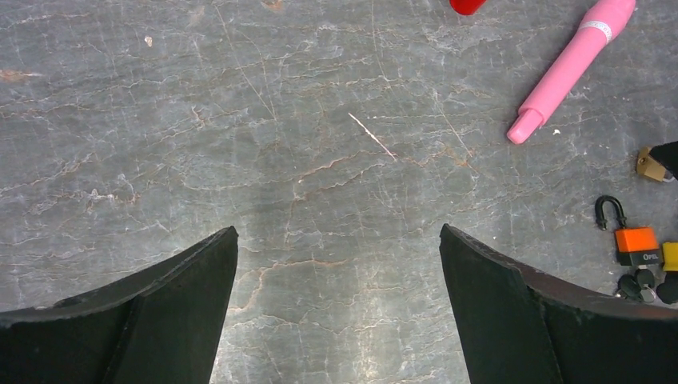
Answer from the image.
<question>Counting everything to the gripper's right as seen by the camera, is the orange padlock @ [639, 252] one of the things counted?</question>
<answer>yes</answer>
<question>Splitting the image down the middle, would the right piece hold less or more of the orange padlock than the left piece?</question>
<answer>more</answer>
